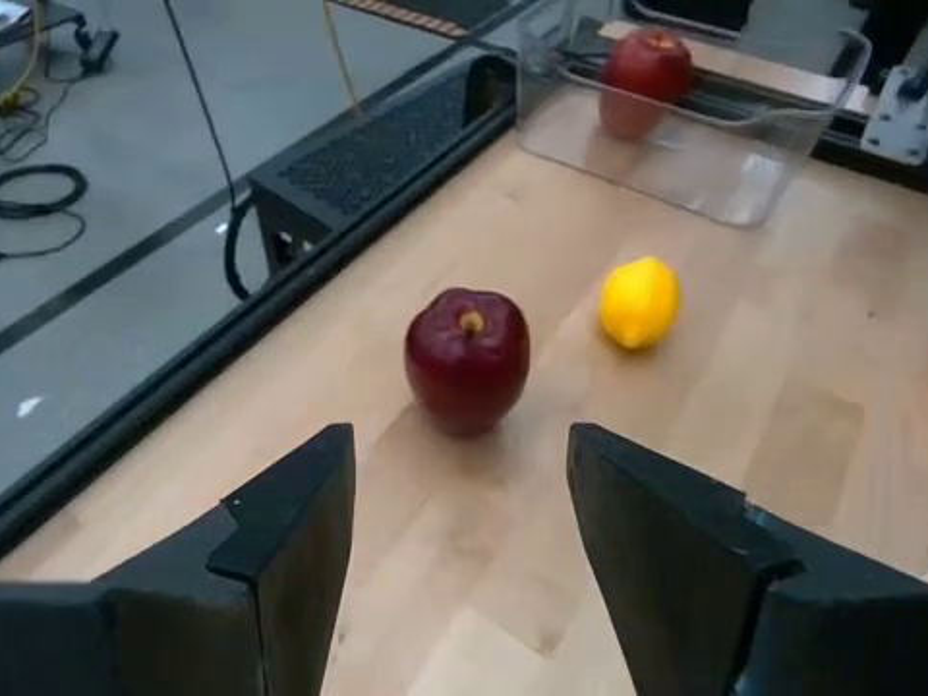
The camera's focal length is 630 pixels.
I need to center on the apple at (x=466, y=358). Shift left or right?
Right
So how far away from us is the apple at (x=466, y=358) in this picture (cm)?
32.2 cm
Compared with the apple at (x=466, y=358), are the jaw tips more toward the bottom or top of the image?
Bottom
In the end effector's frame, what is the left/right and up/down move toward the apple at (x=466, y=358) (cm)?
Right: 2.1 cm, down: 5.6 cm
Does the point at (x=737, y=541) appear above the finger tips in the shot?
No
